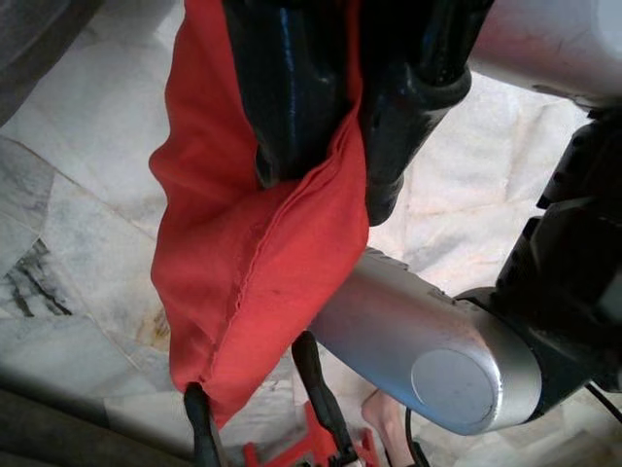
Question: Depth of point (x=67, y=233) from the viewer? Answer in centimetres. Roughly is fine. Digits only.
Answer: 81

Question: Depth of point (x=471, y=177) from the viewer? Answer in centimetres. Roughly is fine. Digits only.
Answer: 95

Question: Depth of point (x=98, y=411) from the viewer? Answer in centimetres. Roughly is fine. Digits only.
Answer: 104

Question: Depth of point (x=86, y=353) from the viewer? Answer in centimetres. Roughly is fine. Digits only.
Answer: 94

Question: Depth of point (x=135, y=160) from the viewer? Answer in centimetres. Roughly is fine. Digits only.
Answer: 77

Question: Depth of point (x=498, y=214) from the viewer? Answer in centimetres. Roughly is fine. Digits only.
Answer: 103

